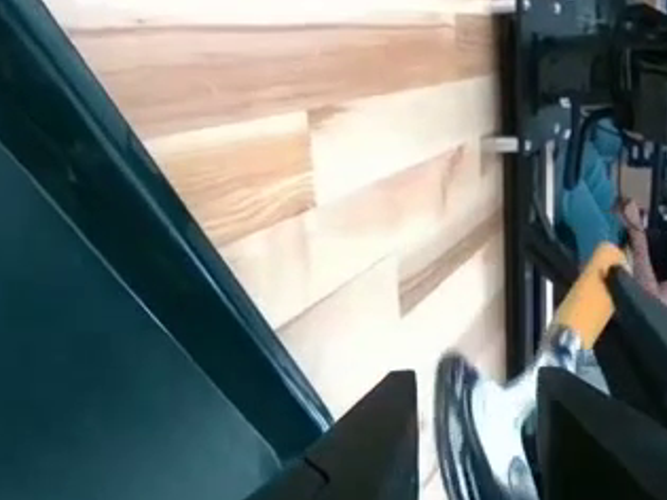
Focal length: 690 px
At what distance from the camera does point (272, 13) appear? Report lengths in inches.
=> approx. 11.2 in
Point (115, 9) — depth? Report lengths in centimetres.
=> approx. 21.8 cm
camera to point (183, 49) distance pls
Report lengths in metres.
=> approx. 0.244 m
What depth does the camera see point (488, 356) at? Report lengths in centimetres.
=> approx. 57.6 cm
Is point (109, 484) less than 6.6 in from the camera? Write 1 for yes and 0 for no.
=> 0
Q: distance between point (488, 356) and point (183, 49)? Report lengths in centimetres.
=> approx. 41.2 cm
